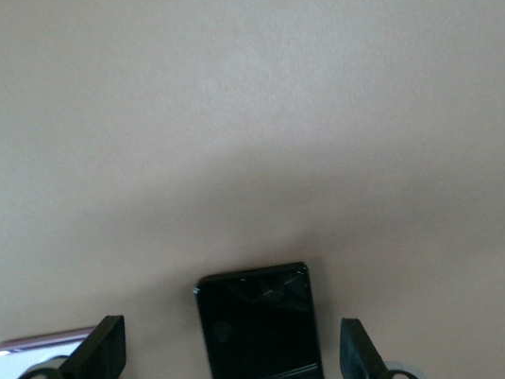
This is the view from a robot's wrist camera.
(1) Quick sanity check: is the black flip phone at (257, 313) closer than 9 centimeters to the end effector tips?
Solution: yes
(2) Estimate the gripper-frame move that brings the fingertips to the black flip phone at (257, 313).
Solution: right: 1.0 centimeters; down: 2.0 centimeters; forward: 5.9 centimeters
